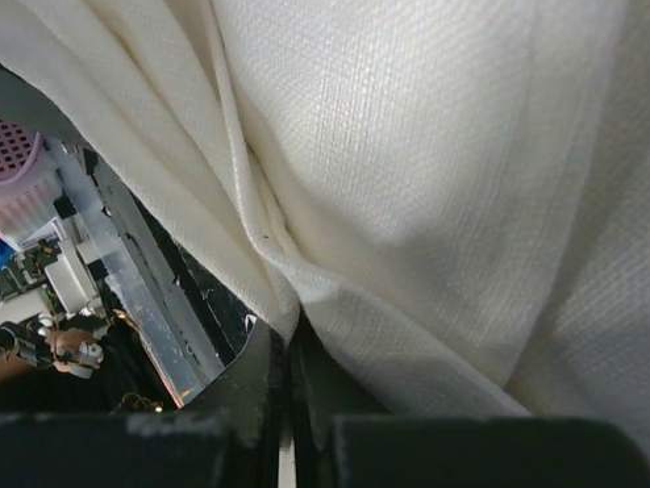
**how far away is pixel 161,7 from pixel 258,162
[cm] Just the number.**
3.5

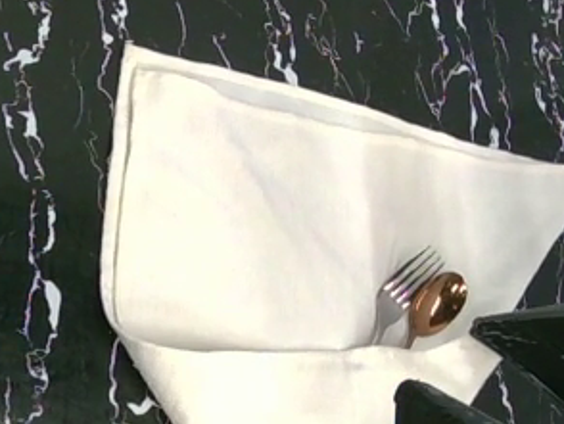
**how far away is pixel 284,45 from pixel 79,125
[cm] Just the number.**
18.0

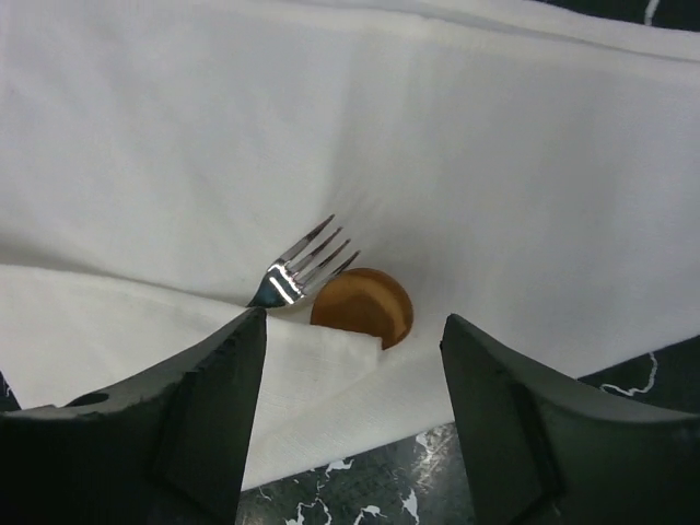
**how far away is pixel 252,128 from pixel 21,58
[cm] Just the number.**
15.4

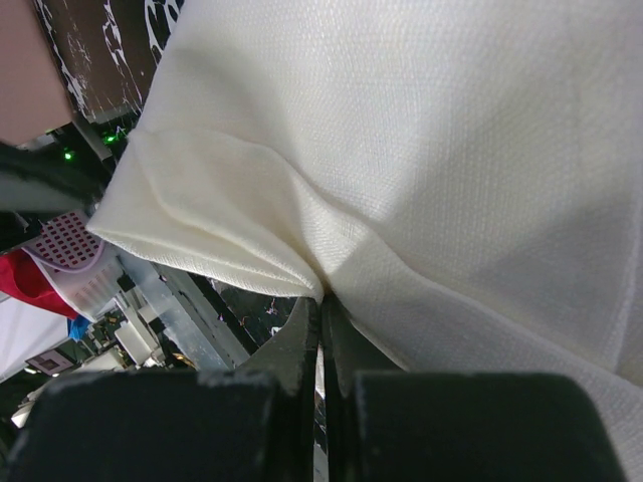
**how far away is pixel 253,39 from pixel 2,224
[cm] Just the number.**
33.6

